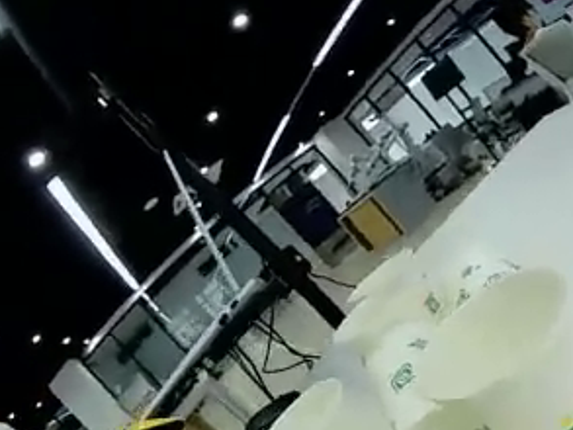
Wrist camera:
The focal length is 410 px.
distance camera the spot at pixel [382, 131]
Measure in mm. Approximately 5253 millimeters
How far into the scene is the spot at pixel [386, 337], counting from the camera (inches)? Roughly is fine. Approximately 10 inches
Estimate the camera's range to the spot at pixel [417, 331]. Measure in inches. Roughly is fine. Approximately 10 inches
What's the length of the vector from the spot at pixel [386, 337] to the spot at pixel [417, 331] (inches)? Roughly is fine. Approximately 1 inch
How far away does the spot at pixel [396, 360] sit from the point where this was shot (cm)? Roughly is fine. Approximately 23 centimeters
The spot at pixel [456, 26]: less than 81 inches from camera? No
